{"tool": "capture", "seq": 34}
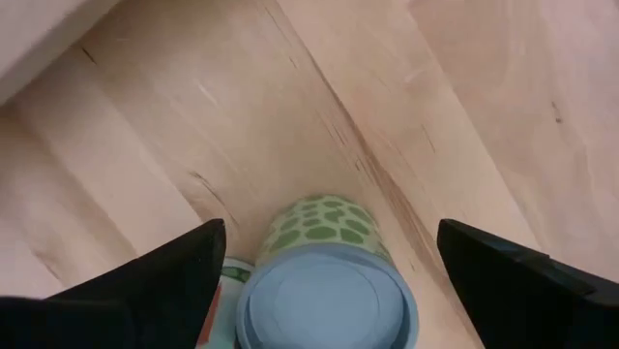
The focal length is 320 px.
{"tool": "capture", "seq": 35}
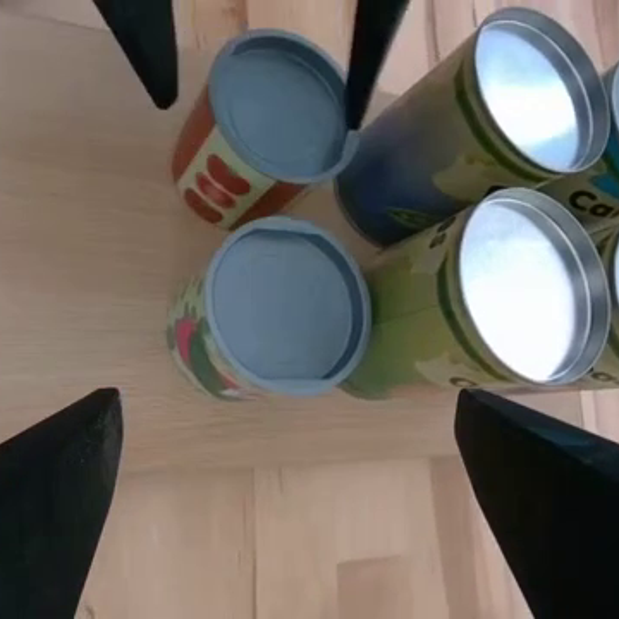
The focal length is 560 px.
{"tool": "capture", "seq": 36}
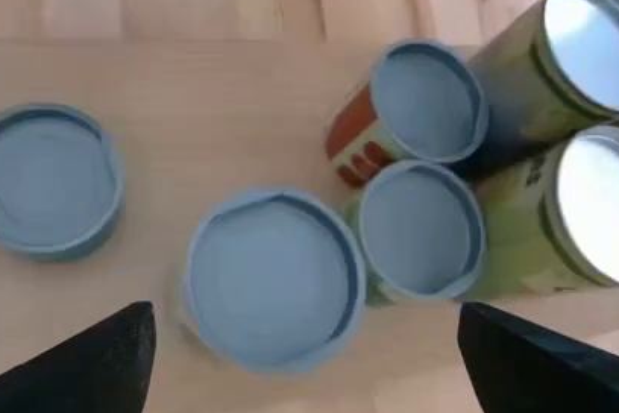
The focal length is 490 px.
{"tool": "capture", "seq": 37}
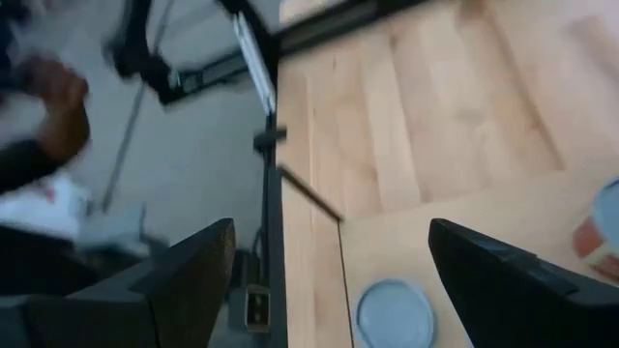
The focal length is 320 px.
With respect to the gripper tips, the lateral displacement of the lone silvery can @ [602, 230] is 17.6 cm to the right.
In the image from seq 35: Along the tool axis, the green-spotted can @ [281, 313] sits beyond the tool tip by 9.0 cm.
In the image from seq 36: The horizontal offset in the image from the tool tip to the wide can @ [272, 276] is 0.9 cm to the left.
